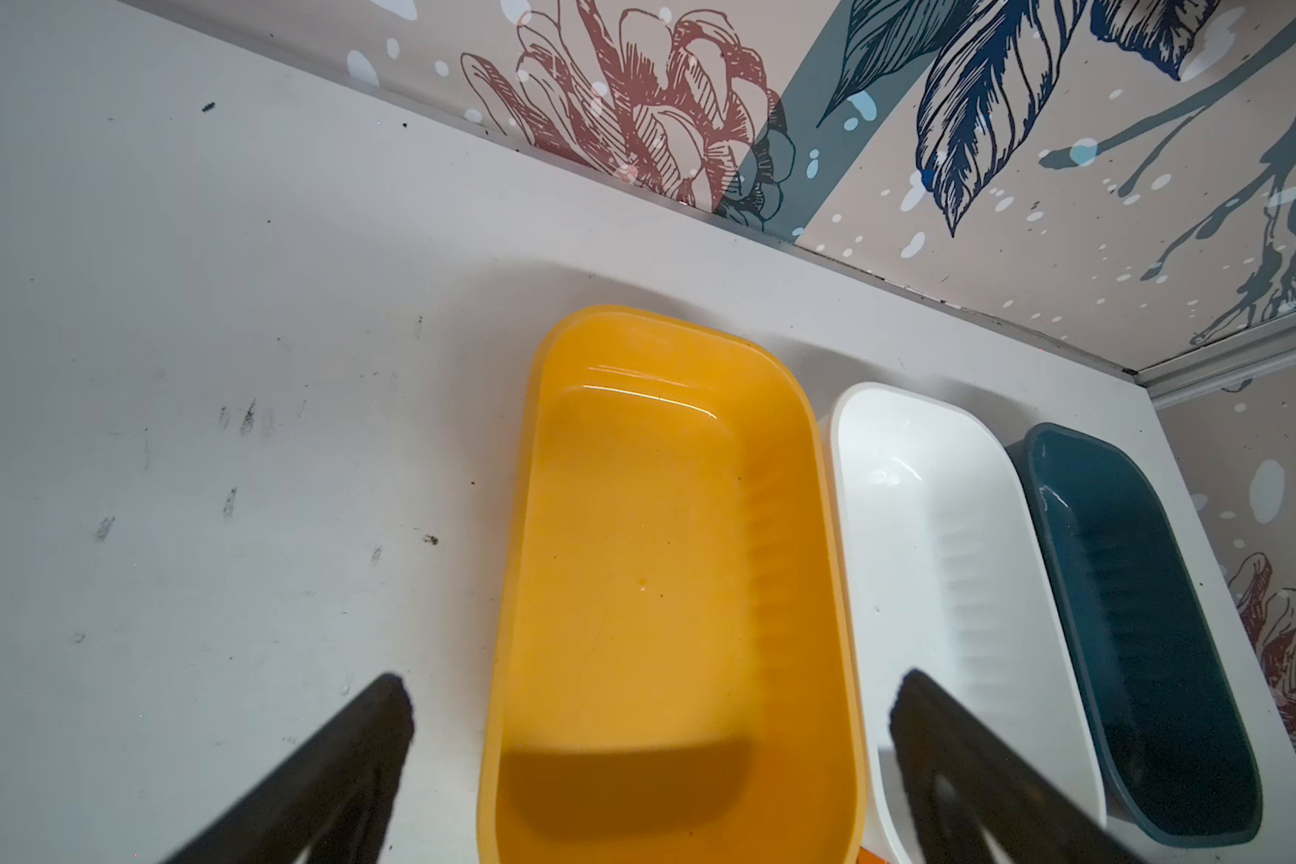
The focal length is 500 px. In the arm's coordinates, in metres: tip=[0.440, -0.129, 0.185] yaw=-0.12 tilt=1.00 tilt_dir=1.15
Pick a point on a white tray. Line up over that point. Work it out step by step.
White tray: at (950, 593)
Going straight down, the gripper lands at: (500, 683)
Gap right in the picture ≈ 0.303 m
Gap up in the picture ≈ 0.050 m
Picture right, in the arm's axes = (cos(yaw), sin(yaw)) = (cos(-0.12), sin(-0.12)) = (0.993, -0.120)
Picture up, in the arm's axes = (-sin(yaw), cos(yaw)) = (0.120, 0.993)
Move = gap right × picture right + gap up × picture up = 0.303 × (0.993, -0.120) + 0.050 × (0.120, 0.993) = (0.307, 0.013) m
Target = tip + move = (0.440, -0.129) + (0.307, 0.013) = (0.747, -0.116) m
Distance to move = √(0.307² + 0.013²) = 0.307 m
Lined up already (within 0.02 m)? 0.307 ≥ 0.02, so no
